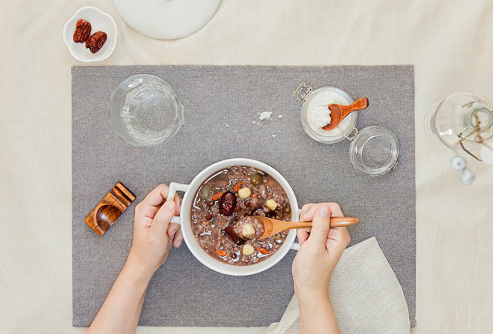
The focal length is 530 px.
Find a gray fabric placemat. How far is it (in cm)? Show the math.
Position in the image: (249, 141)
Edge pixels: (75, 213), (413, 144)
Span in pixels = √((413 − 75)² + (213 − 144)²) = 345 px
Actual span ≈ 45.5 cm
Distance from the camera = focal length × actual span / span in pixels = 530 × 45.5 / 345 = 69.9 cm
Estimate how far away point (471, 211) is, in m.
0.71
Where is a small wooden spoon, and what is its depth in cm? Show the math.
Position in the image: (290, 225)
Edge pixels: (253, 217), (359, 221)
Span in pixels = √((359 − 253)² + (221 − 217)²) = 106 px
Actual span ≈ 12.4 cm
Distance from the camera = focal length × actual span / span in pixels = 530 × 12.4 / 106 = 62.0 cm
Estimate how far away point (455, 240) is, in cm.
71.1
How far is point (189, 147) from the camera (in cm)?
69.8
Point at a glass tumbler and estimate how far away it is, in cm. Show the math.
Position in the image: (144, 111)
Edge pixels: (109, 104), (183, 117)
Span in pixels = √((183 − 109)² + (117 − 104)²) = 75 px
Actual span ≈ 9.7 cm
Distance from the camera = focal length × actual span / span in pixels = 530 × 9.7 / 75 = 68.5 cm
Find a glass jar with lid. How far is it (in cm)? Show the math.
Position in the image: (363, 141)
Edge pixels: (296, 90), (395, 167)
Span in pixels = √((395 − 296)² + (167 − 90)²) = 125 px
Actual span ≈ 16.4 cm
Distance from the camera = focal length × actual span / span in pixels = 530 × 16.4 / 125 = 69.5 cm
